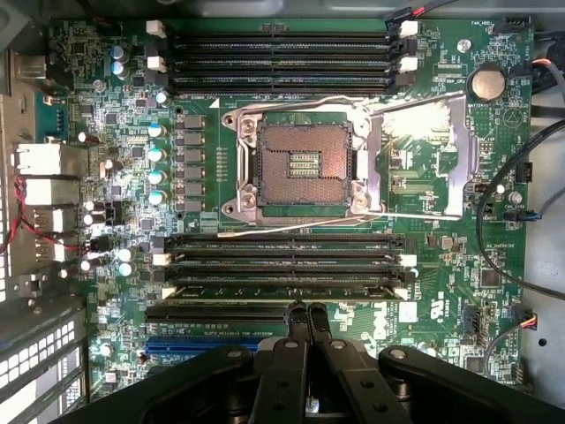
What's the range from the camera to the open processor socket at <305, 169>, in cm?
21.8 centimeters.
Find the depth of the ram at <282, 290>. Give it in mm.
222 millimeters.
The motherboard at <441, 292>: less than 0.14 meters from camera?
No.
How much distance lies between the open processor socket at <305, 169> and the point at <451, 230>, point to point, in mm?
102 millimeters.
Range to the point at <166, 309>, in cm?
22.0 centimeters.
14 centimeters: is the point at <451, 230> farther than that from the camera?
Yes.
